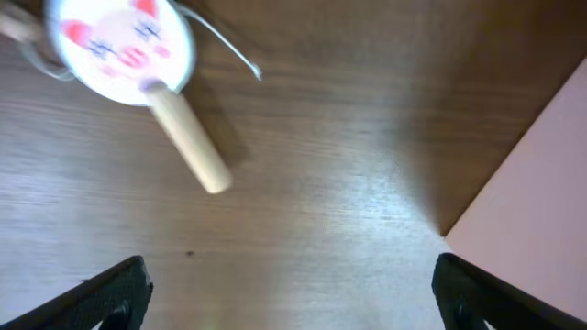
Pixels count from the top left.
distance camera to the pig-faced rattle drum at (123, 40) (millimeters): 115
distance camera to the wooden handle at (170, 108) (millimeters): 131
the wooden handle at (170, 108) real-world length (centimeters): 6
